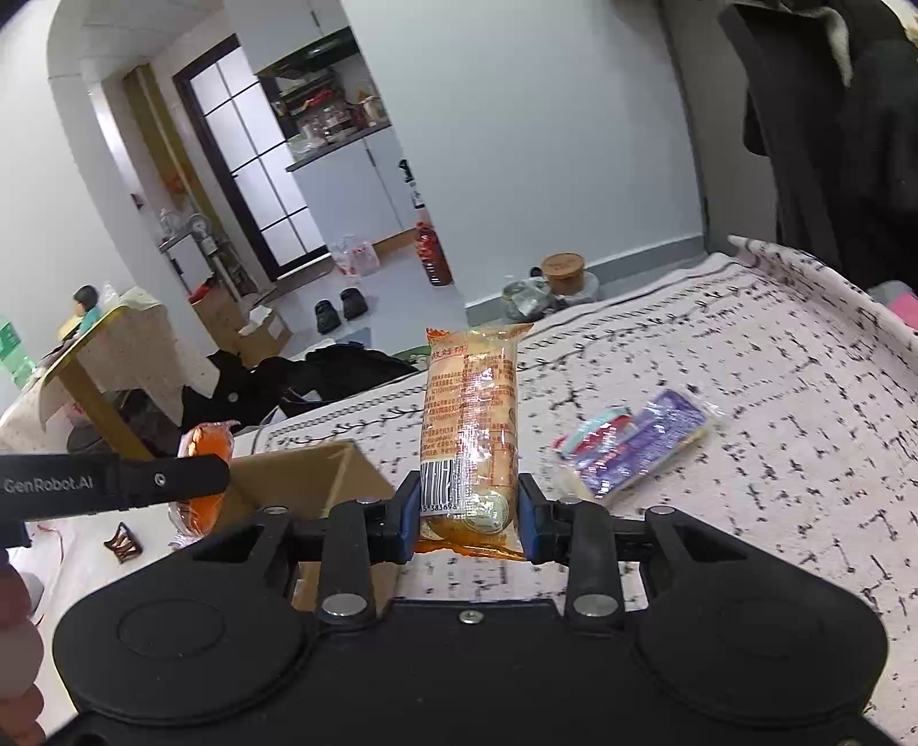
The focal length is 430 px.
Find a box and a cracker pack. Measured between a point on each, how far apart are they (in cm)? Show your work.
Box: pixel (322, 477), depth ≈ 31.9 cm
Cracker pack: pixel (470, 425), depth ≈ 13.3 cm
Difference across the image ≈ 13.4 cm
Depth difference = 31.9 − 13.3 = 18.6 cm
Distance = √(difference across the image² + depth difference²) = √(13.4² + 18.6²) = 22.9 cm
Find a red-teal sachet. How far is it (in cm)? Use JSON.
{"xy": [590, 431], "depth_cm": 32.3}
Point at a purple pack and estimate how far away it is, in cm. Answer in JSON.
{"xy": [642, 448], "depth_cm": 27.8}
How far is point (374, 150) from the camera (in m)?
2.136
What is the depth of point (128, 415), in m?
1.138
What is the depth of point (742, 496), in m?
0.241
